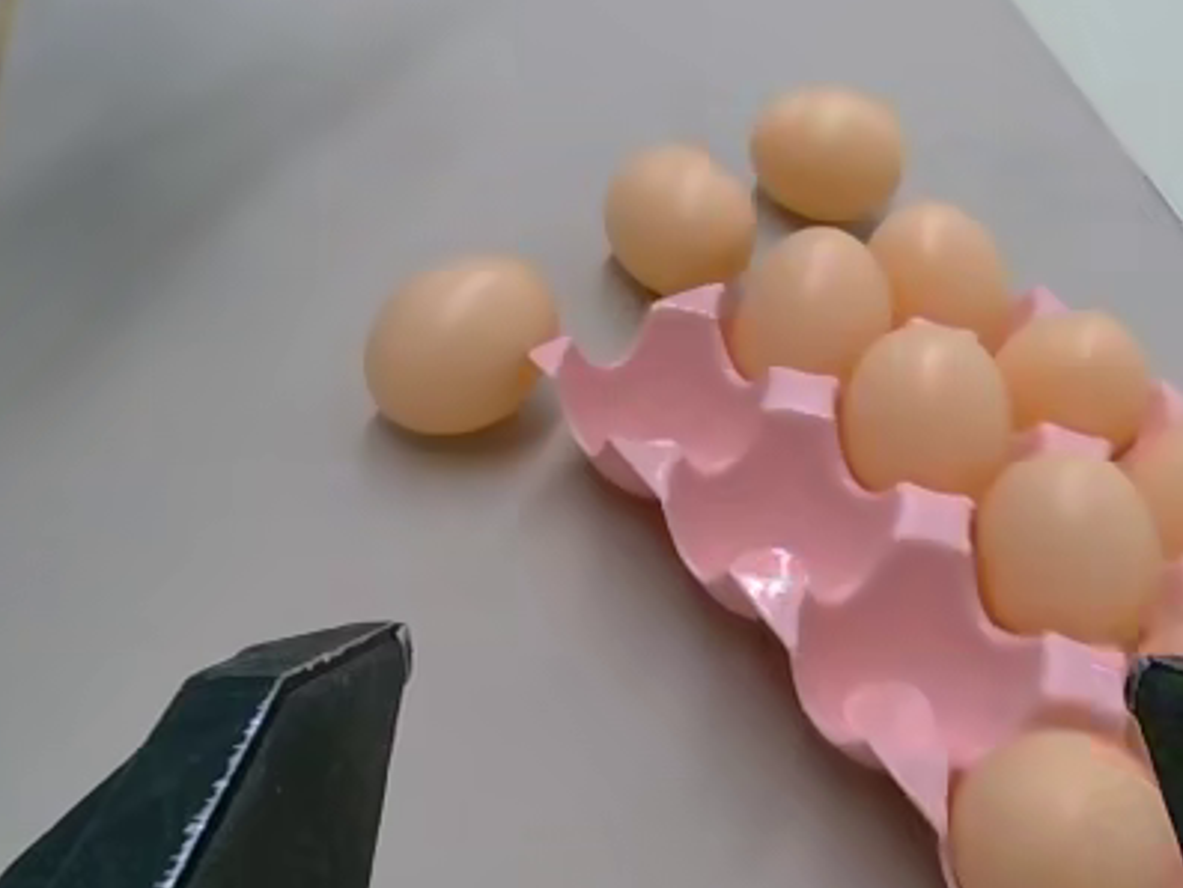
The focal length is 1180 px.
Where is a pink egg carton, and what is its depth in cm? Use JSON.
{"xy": [859, 576], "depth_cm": 24.7}
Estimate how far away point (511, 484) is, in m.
0.28
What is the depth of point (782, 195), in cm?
36.2
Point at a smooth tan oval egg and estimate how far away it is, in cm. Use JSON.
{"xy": [448, 350], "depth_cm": 27.1}
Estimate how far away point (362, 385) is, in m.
0.30
